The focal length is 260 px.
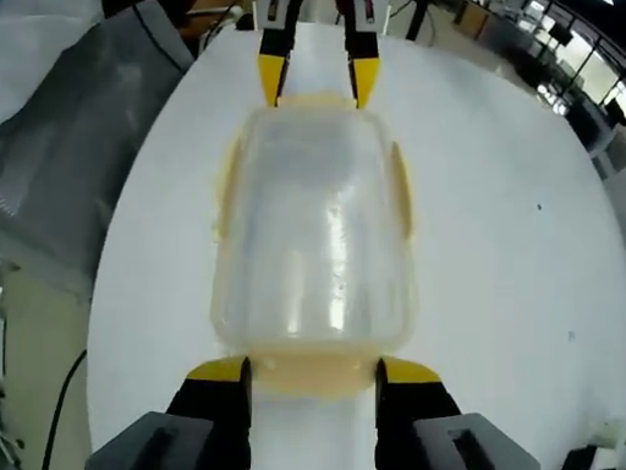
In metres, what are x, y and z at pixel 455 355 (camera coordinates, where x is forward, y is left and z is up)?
(0.198, -0.134, -0.112)

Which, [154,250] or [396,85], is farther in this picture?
[396,85]

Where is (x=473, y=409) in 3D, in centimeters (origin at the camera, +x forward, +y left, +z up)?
(17.4, -15.9, -16.8)

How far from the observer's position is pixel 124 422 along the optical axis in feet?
0.462

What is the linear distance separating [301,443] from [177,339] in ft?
0.441

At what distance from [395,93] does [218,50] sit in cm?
34.1

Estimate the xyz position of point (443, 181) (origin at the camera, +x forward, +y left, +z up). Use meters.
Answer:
(0.282, -0.157, 0.065)

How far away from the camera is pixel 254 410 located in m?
0.168

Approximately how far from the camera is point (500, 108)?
410 mm

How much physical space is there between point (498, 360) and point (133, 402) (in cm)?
35.8

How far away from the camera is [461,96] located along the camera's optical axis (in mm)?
393

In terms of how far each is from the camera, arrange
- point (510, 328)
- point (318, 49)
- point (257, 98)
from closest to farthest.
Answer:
1. point (510, 328)
2. point (257, 98)
3. point (318, 49)

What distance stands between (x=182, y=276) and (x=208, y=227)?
52mm

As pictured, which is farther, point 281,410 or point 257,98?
point 257,98

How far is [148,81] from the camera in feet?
1.004

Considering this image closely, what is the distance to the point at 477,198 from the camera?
10.96 inches

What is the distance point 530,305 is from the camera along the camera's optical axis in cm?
22.5

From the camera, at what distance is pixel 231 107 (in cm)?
30.5

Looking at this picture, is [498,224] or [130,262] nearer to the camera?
[130,262]

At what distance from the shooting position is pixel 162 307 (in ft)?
0.637

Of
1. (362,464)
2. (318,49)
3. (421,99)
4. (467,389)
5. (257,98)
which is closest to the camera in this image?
(362,464)

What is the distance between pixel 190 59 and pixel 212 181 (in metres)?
0.316

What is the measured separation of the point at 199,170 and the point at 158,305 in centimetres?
14.7
